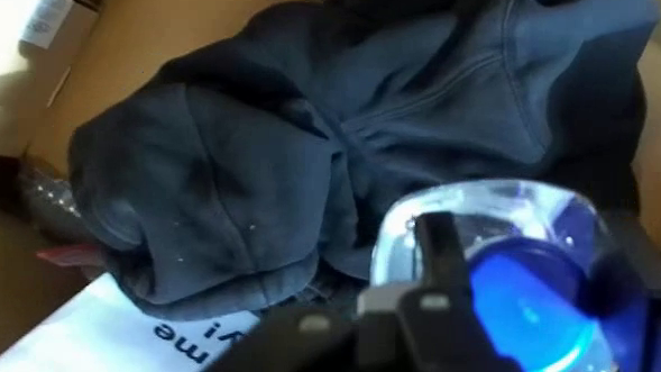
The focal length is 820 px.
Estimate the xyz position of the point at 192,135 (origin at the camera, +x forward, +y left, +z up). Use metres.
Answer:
(0.553, 0.091, 0.034)

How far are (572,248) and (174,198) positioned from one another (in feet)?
1.298

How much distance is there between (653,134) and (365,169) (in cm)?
26.9

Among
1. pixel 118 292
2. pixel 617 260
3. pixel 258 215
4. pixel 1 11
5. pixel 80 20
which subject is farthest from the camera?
pixel 80 20

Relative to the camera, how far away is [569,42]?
1.675 ft

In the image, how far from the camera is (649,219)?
2.257ft

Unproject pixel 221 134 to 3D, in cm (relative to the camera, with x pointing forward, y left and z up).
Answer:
(54.5, 7.1, 3.4)

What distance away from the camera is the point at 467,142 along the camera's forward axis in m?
0.547

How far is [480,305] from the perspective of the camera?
15.9 centimetres

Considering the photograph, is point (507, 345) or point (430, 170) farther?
point (430, 170)

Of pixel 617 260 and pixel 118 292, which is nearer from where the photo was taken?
pixel 617 260

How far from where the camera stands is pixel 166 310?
530 mm

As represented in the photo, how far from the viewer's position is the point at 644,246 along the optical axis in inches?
5.85

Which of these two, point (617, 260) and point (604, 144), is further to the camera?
point (604, 144)

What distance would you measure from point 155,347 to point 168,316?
1.31 inches

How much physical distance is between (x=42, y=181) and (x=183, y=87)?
0.892ft

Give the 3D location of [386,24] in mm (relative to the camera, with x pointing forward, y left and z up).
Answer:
(558, -39, 110)

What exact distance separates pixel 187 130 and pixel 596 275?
0.424 metres

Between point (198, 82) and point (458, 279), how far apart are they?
49.4cm

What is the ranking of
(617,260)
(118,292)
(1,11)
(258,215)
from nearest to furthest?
(617,260) < (258,215) < (118,292) < (1,11)

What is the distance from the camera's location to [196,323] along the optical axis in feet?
1.927

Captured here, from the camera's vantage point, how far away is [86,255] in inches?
23.30

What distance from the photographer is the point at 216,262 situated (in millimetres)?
522
